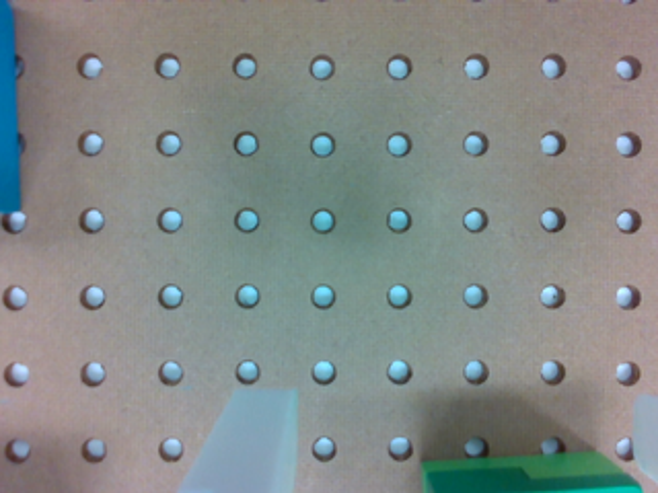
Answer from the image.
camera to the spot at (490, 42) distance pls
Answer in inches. 7.9
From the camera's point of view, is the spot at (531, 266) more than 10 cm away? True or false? True
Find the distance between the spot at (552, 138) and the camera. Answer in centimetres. 20.2
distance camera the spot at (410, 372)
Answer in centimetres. 4.3
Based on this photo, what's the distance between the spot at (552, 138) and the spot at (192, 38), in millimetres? 119
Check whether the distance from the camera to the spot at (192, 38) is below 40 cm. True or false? True
